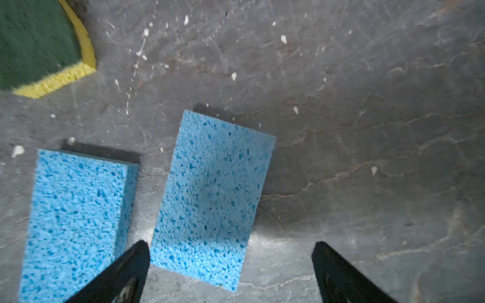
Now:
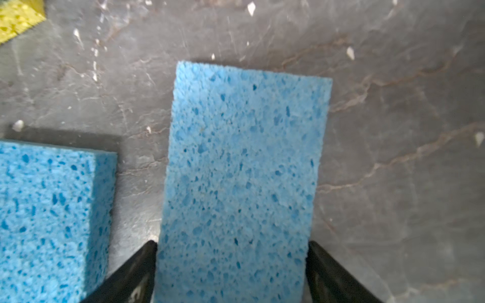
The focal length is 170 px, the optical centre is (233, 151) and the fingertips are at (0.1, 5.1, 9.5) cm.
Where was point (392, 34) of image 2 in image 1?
[322, 100]
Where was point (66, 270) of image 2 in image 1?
[103, 240]
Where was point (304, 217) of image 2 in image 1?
[249, 218]
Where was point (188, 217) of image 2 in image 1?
[177, 208]
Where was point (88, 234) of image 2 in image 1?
[119, 218]
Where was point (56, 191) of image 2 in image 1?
[100, 188]
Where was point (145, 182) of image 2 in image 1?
[156, 185]
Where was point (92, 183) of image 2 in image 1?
[124, 184]
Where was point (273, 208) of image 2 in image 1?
[231, 210]
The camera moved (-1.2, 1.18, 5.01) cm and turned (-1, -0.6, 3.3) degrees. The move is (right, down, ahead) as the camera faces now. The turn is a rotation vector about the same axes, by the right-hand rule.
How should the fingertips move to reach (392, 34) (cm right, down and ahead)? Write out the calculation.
In image 1: (322, 100)
Lens distortion: small
Without the rotation = (322, 100) rotated by (1, 0.6, -3.3) degrees = (322, 91)
Disparity in x = 322 - 392 = -70 px
Pixels from centre = 322 - 233 = 89 px
Depth = (focal length · move right - pixels from centre · move ahead) / disparity = (170 · (-1.2) - 89 · 5.01) / (-70) = (-204 - 445.89) / (-70) = -649.89 / (-70) = 9.3 cm
Right of the camera ≈ 8.7 cm
Down from the camera ≈ -6.0 cm
From the fingertips = (right, down, depth) - fingertips = (8.7, -6.0, 9.3) - (0.1, 5.1, 9.5) = (8.6, -11.1, -0.2) cm
Between the fingers? no
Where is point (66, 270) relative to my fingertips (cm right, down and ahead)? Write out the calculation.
In image 1: (103, 240)
Lens distortion: small
Without the rotation = (103, 240) rotated by (1, 0.6, -3.3) degrees = (112, 243)
Disparity in x = 112 - 66 = 46 px
Pixels from centre = 112 - 233 = -121 px
Depth = (focal length · move right - pixels from centre · move ahead) / disparity = (170 · (-1.2) - (-121) · 5.01) / 46 = (-204 - (-606.21)) / 46 = 402.21 / 46 = 8.7 cm
Right of the camera ≈ -8.6 cm
Down from the camera ≈ 5.7 cm
From the fingertips = (right, down, depth) - fingertips = (-8.6, 5.7, 8.7) - (0.1, 5.1, 9.5) = (-8.7, 0.6, -0.8) cm
Between the fingers? no
